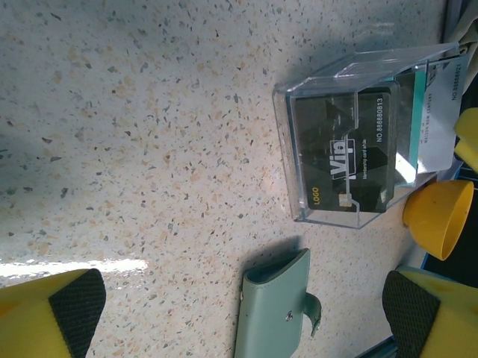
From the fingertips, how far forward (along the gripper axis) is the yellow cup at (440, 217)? approximately 23.1 cm
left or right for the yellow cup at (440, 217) right
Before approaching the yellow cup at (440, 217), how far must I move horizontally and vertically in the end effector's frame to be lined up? right by 24.2 cm and down by 13.1 cm
